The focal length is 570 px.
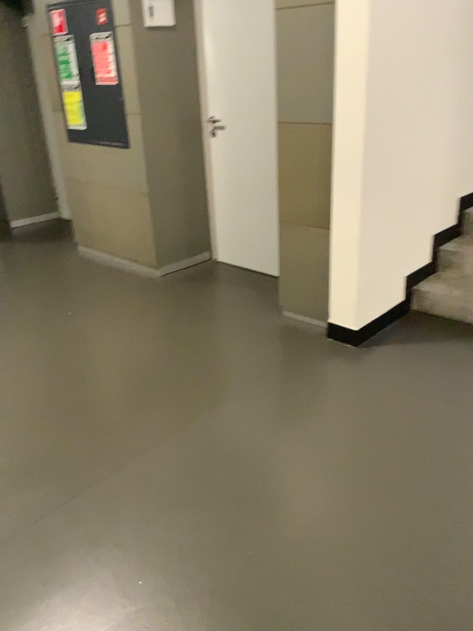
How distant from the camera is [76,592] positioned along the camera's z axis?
5.52 feet

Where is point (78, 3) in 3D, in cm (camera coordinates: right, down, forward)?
(-104, -205, 373)

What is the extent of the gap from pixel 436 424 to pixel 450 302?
39.9 inches

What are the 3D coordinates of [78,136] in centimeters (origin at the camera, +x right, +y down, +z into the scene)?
(-118, -134, 426)

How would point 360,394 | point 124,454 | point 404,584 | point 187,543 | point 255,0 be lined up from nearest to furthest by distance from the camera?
point 404,584 → point 187,543 → point 124,454 → point 360,394 → point 255,0

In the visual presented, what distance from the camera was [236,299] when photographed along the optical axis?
11.8ft

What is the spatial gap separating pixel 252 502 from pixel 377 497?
42 cm

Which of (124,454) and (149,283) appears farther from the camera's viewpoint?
(149,283)

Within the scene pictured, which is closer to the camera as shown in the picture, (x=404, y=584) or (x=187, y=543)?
(x=404, y=584)

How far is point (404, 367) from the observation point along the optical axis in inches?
107

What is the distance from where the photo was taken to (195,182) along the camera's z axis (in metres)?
3.97

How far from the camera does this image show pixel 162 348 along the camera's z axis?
3.02m

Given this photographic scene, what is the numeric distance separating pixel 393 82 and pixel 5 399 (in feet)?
7.33

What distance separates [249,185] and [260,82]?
0.66 meters

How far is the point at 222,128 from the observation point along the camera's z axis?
12.7 ft

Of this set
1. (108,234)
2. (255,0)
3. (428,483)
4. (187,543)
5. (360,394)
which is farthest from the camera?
(108,234)

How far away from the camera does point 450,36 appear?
2746 millimetres

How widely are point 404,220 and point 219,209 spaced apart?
1.62 metres

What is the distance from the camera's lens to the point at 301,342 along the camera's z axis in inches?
118

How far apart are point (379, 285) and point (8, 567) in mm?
2040

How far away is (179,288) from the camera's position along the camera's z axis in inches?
150

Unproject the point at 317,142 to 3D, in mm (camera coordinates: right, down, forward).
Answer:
(398, -853, 2809)
